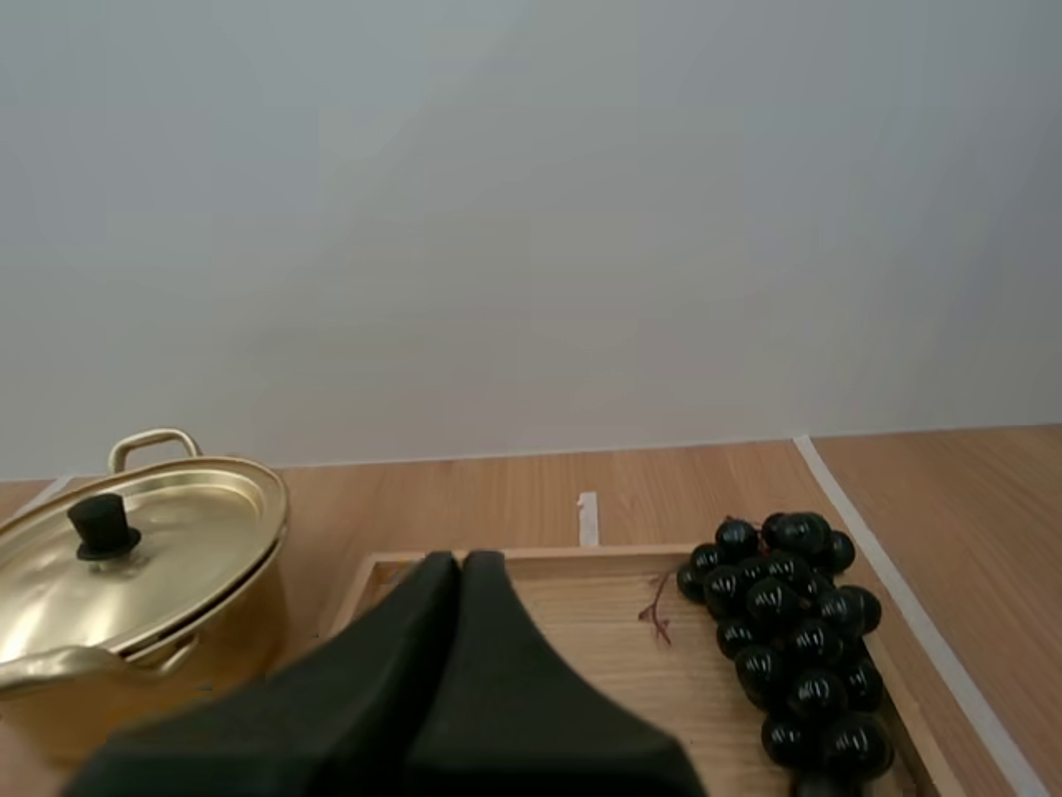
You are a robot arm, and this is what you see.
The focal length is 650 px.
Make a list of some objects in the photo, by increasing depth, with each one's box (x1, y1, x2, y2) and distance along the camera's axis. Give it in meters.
- black grape bunch: [677, 511, 894, 797], 0.254 m
- gold metal pot: [0, 428, 287, 764], 0.289 m
- wooden tray: [332, 545, 964, 797], 0.344 m

